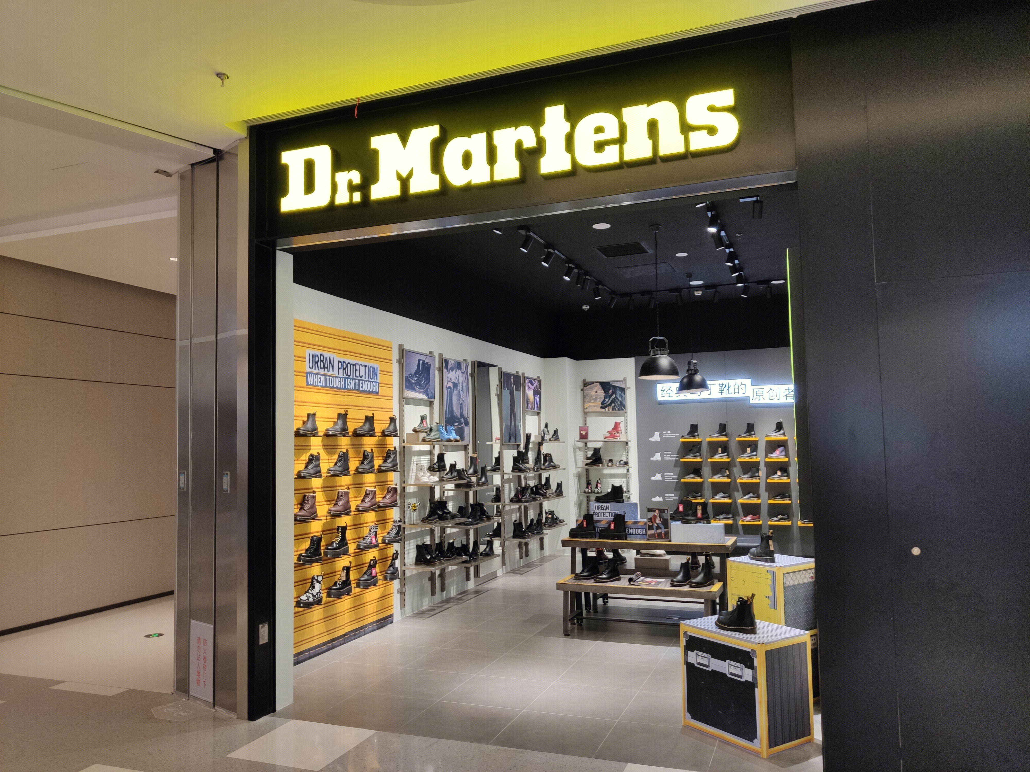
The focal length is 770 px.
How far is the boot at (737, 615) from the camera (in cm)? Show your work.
Endpoints: (715, 622), (756, 622)
Real size ≈ 23.6 cm
Size in the image = 756 - 715 = 41 px
Depth = focal length × real size / size in the image = 770 × 23.6 / 41 = 443.2 cm
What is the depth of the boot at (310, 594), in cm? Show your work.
Endpoints: (312, 576), (312, 607)
Real size ≈ 24.1 cm
Size in the image = 607 - 576 = 31 px
Depth = focal length × real size / size in the image = 770 × 24.1 / 31 = 598.6 cm
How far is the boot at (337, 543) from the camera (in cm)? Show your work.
Endpoints: (338, 525), (338, 557)
Real size ≈ 25.5 cm
Size in the image = 557 - 525 = 32 px
Depth = focal length × real size / size in the image = 770 × 25.5 / 32 = 613.6 cm
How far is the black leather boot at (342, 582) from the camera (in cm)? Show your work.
Endpoints: (349, 565), (328, 597)
Real size ≈ 31.2 cm
Size in the image = √((349 - 328)² + (597 - 565)²) = 38 px
Depth = focal length × real size / size in the image = 770 × 31.2 / 38 = 632.2 cm
